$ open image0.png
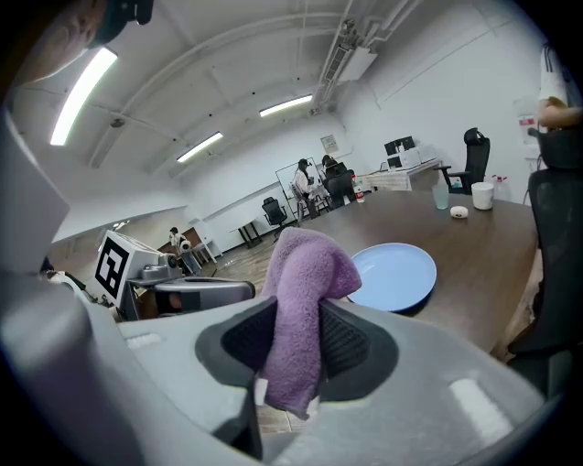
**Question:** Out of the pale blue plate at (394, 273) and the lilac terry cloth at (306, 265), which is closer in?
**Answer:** the lilac terry cloth

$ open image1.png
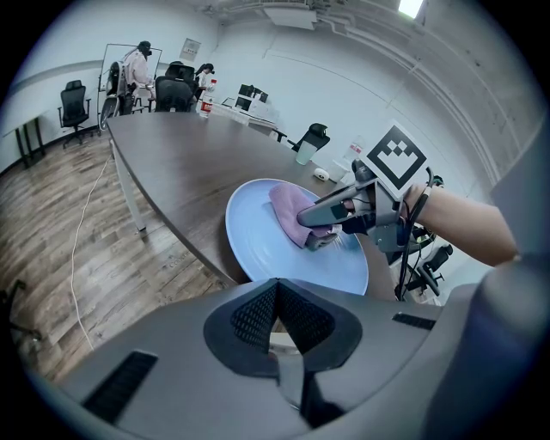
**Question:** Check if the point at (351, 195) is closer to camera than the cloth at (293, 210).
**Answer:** yes

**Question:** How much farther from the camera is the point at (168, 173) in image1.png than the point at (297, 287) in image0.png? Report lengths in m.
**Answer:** 0.10 m

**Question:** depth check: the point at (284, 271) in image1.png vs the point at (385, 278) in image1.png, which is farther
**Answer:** the point at (385, 278) in image1.png

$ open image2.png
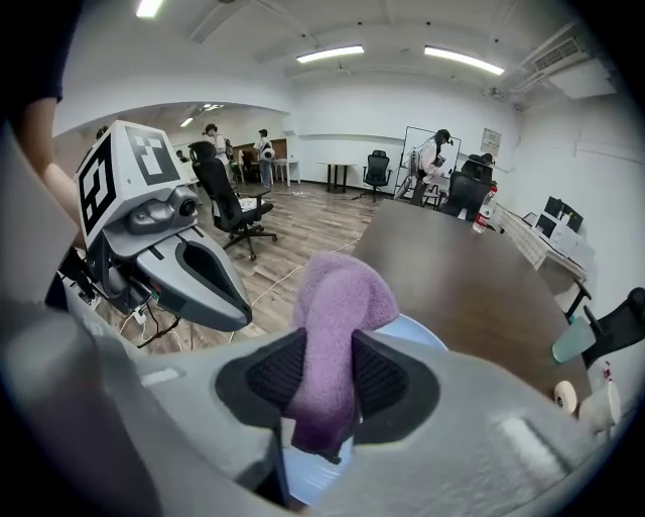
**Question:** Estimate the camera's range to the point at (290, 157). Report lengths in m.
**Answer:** 4.23 m

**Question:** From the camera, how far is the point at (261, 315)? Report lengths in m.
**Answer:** 1.04 m

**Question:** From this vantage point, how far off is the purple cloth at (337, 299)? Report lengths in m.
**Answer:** 0.10 m

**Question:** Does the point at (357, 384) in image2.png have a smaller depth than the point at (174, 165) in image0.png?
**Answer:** yes

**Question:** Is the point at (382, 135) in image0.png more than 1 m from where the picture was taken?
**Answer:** yes

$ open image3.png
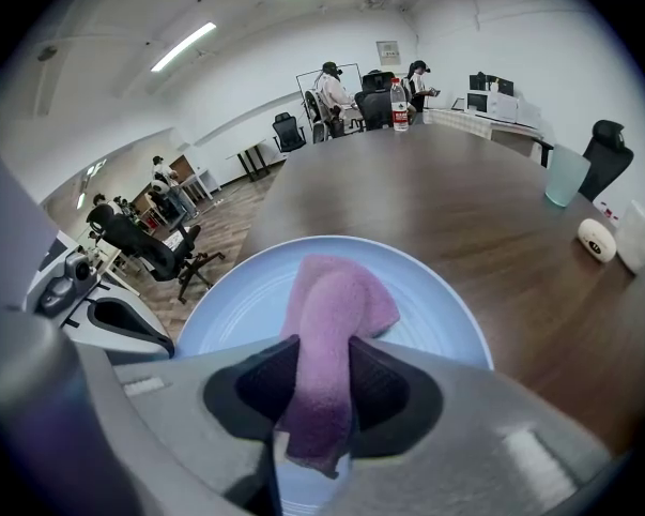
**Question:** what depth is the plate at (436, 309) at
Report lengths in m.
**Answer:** 0.11 m

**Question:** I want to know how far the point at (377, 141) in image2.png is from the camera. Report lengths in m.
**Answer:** 3.10 m

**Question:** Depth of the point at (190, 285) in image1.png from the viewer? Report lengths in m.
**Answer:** 0.71 m

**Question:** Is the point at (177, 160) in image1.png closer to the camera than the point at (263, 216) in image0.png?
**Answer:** yes

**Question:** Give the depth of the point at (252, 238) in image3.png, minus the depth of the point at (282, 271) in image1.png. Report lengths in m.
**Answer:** 0.11 m

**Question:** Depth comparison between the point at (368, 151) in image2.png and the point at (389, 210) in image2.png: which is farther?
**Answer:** the point at (368, 151) in image2.png

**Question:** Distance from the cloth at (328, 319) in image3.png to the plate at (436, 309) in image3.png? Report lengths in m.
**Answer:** 0.08 m

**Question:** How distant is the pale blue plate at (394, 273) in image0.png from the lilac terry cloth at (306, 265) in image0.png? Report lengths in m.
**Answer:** 0.37 m

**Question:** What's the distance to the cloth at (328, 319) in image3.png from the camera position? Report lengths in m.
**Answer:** 0.10 m

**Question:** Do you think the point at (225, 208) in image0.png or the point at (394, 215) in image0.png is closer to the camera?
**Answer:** the point at (394, 215) in image0.png

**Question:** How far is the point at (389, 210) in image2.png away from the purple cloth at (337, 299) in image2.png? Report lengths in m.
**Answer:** 0.69 m

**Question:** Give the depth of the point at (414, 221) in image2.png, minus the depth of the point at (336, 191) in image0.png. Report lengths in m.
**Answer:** -1.58 m

